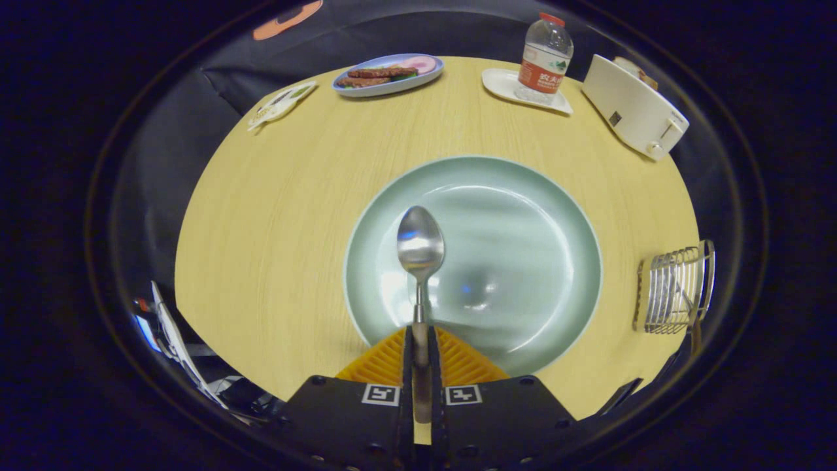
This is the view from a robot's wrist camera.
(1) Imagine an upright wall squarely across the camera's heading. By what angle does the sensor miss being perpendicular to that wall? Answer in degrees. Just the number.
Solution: 17
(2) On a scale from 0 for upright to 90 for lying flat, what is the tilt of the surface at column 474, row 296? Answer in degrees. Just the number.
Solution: 90
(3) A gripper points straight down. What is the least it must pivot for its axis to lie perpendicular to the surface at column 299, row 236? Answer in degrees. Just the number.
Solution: 0
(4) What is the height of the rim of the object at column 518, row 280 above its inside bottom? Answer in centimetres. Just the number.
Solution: 2.2
